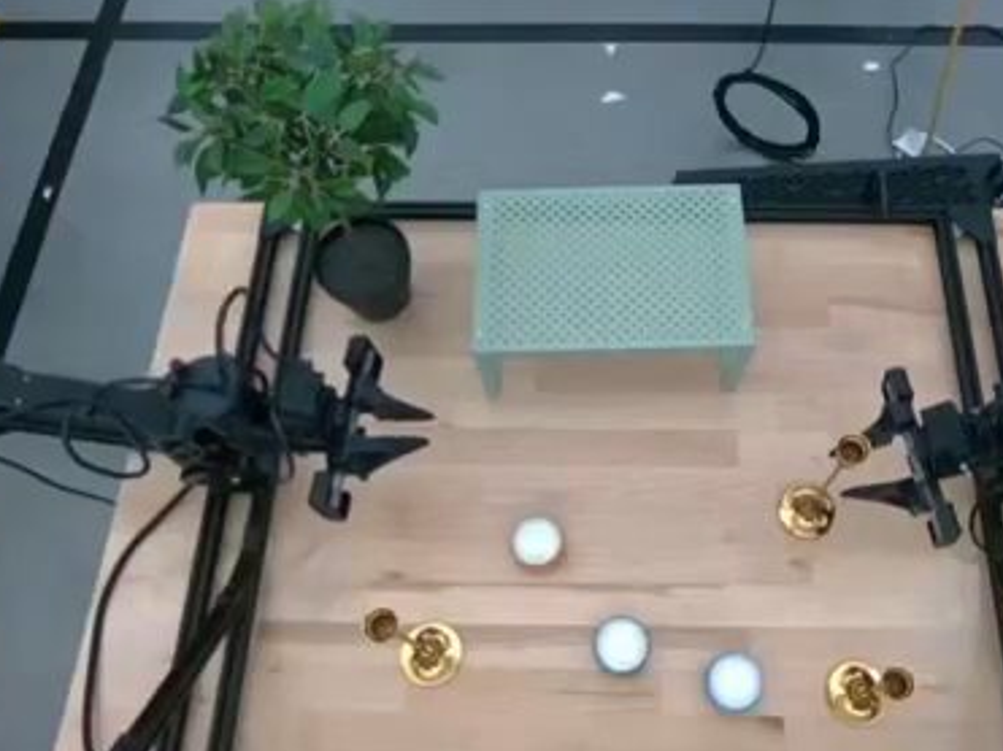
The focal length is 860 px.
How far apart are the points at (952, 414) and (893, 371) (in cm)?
9.6
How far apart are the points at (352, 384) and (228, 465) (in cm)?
18.1
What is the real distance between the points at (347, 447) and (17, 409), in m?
0.32
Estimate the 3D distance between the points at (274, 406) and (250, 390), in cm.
4.2
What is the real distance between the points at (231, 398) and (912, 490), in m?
0.64
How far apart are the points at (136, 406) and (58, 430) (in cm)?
11.0
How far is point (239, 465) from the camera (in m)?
0.92
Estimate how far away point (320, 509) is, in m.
0.79
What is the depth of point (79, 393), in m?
0.84
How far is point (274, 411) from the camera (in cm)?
83.9
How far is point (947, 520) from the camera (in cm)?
81.1
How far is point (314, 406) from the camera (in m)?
0.78
